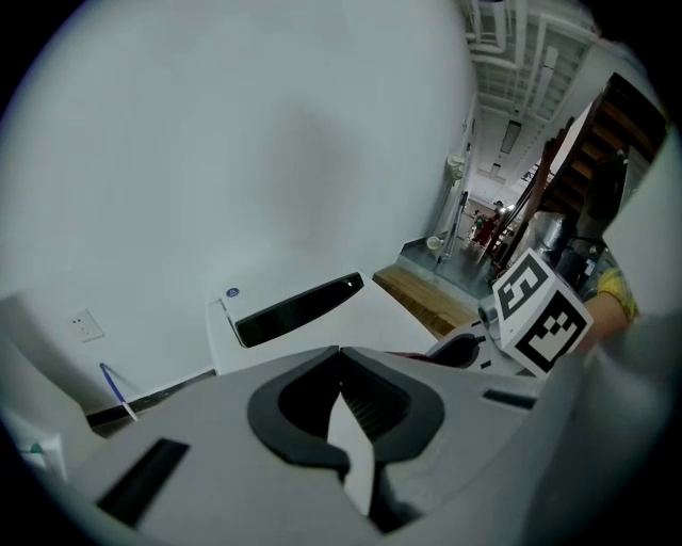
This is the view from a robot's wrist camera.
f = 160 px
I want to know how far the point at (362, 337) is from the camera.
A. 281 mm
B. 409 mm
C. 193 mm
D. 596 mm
A. 281 mm
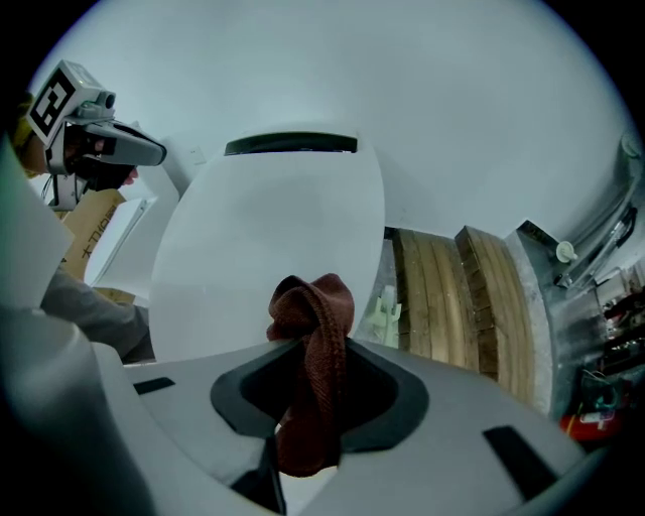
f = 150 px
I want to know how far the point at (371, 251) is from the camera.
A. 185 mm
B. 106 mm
A. 185 mm
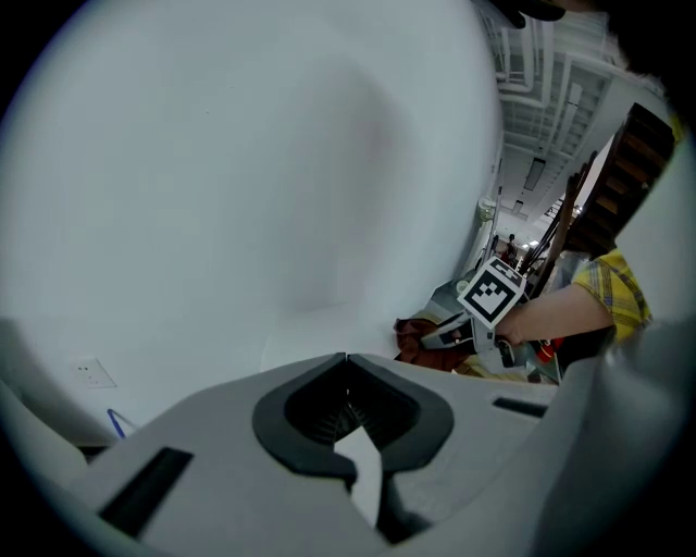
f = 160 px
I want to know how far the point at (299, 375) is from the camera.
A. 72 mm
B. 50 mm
A. 72 mm
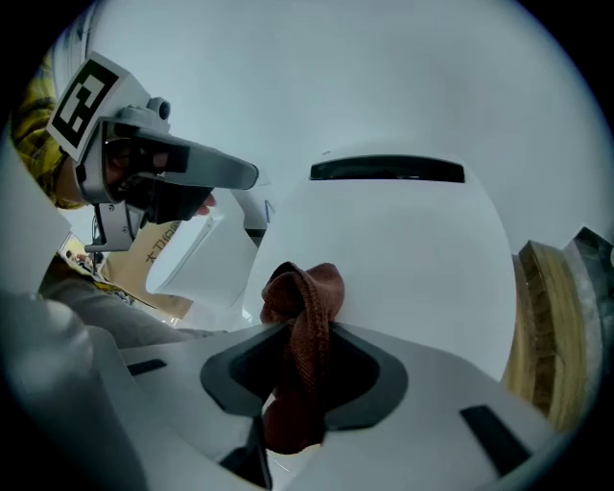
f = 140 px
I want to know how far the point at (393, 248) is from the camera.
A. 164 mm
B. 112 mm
A. 164 mm
